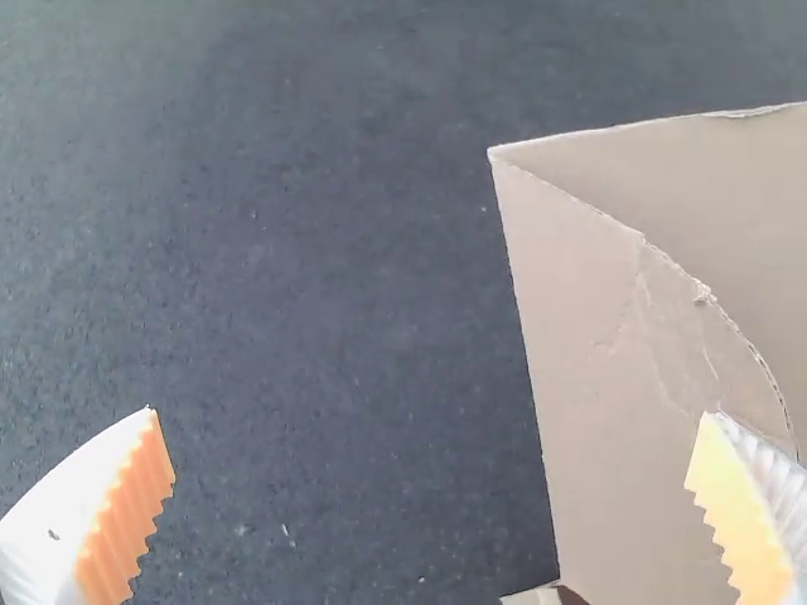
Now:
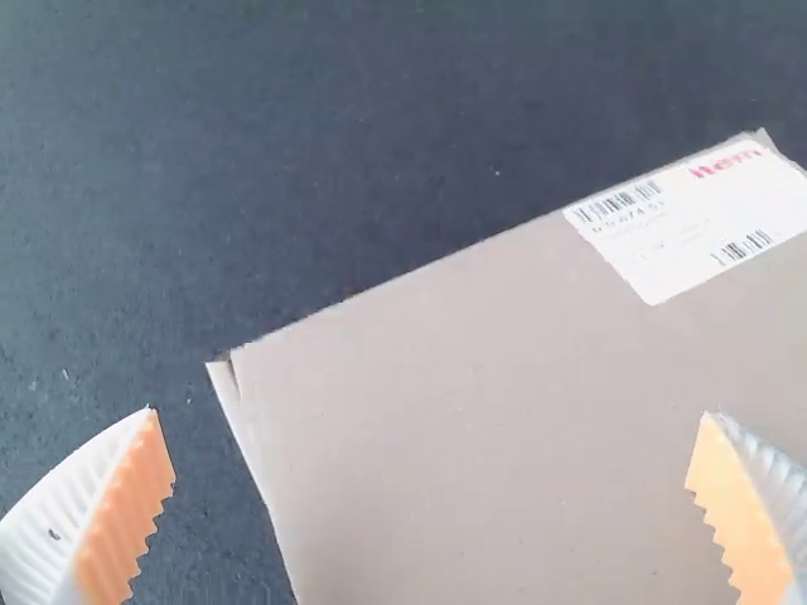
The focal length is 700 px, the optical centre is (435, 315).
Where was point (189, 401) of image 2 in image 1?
[423, 579]
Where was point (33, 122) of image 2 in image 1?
[254, 249]
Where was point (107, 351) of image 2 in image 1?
[339, 518]
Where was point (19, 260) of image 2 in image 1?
[234, 397]
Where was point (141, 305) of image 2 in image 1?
[382, 483]
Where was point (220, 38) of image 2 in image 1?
[472, 227]
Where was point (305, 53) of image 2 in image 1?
hidden
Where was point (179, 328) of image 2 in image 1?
[422, 513]
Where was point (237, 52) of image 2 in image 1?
[490, 249]
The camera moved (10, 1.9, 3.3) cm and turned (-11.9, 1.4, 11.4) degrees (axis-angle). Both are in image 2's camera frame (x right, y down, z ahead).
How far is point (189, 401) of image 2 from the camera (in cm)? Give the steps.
In image 1: (423, 579)
Lens distortion: too large to triangulate
Estimated depth ~ 25.6 cm
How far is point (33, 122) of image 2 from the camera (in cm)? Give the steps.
In image 1: (254, 249)
Lens distortion: too large to triangulate
Estimated depth ~ 29.4 cm
